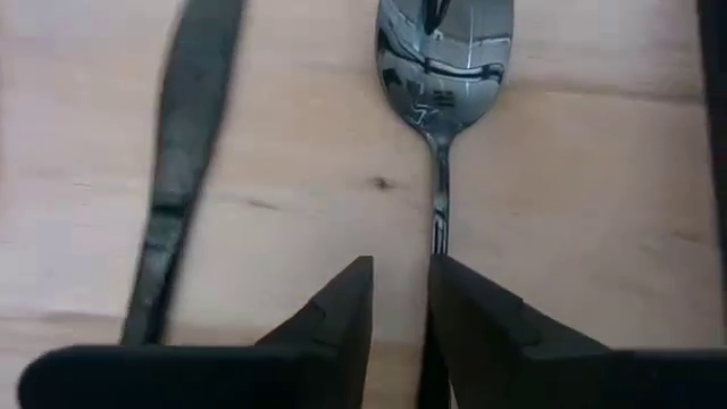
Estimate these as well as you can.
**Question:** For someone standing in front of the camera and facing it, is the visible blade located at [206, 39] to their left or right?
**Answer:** right

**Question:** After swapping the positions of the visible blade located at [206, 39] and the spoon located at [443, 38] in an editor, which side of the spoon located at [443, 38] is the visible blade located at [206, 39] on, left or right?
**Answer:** right

